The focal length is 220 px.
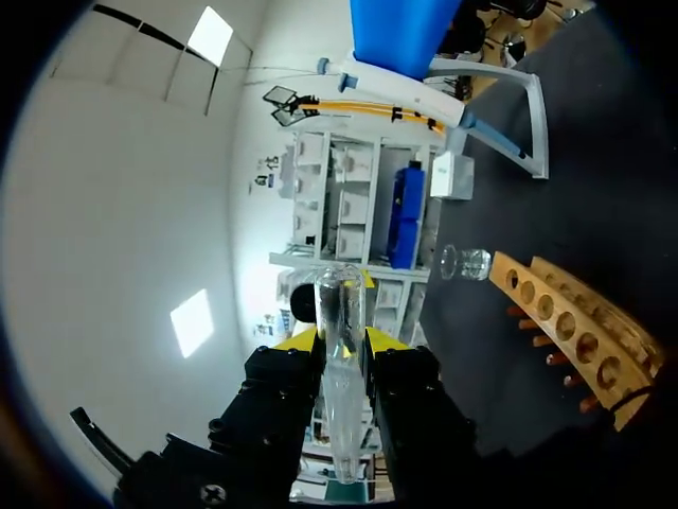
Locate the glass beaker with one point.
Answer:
[466,262]

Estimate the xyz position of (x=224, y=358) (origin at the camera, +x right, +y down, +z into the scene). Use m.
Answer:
(-1.698, 1.571, 2.576)

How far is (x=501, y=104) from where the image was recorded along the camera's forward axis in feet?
0.906

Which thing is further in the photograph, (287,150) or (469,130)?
(287,150)

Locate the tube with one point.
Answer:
(341, 371)

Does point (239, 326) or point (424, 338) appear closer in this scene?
point (424, 338)

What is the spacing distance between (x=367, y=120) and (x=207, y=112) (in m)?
1.689

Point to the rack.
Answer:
(572, 319)

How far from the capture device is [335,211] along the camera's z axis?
2246mm

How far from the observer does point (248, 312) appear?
2852 mm

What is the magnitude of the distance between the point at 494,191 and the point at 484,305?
0.709 ft

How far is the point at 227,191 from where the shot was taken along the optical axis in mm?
2389

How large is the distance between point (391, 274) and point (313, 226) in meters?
0.812

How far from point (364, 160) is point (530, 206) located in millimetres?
1615

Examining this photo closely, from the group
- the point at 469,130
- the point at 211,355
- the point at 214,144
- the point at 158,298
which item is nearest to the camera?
the point at 469,130

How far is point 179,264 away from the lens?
1.748 m

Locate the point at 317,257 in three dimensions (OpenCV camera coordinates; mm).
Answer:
(-229, 76, 1958)

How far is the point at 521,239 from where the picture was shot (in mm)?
259

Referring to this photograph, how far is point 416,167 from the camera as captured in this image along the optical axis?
1759 mm

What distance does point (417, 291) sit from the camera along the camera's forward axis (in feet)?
7.010
